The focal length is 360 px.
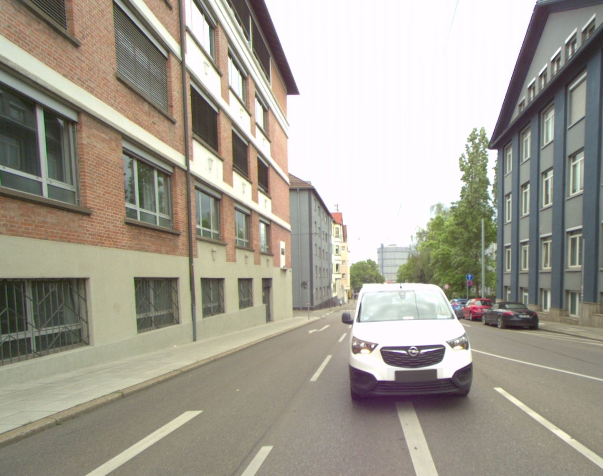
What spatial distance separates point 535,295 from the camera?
65.5 feet

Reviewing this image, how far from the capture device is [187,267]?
13.6m

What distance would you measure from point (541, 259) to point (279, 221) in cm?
1755

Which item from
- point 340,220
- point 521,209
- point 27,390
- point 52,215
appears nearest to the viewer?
point 27,390

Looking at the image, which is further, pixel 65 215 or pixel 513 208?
pixel 513 208

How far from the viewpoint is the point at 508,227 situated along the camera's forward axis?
2527cm

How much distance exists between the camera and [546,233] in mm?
19316

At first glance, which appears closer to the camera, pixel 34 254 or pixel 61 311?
pixel 34 254

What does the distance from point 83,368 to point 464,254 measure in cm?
3881

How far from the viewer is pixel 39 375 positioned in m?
7.69

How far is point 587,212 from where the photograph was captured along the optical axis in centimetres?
1520

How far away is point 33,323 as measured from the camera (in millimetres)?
7958

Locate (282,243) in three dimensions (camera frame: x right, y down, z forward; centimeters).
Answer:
(-112, 47, 2700)

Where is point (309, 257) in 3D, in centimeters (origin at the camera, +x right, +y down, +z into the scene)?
(116, 232, 4098)

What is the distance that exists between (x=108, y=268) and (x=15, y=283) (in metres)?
2.38

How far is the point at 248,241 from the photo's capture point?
67.1ft

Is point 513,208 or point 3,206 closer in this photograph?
point 3,206

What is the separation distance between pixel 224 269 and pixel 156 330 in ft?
17.4

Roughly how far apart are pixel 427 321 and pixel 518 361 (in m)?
3.77

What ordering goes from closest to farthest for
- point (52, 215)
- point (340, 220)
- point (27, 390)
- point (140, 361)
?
point (27, 390) → point (52, 215) → point (140, 361) → point (340, 220)

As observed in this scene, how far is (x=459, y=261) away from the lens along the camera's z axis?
38067 mm

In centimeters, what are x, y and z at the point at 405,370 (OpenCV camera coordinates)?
(131, 165, 416)

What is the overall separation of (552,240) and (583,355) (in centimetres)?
1302
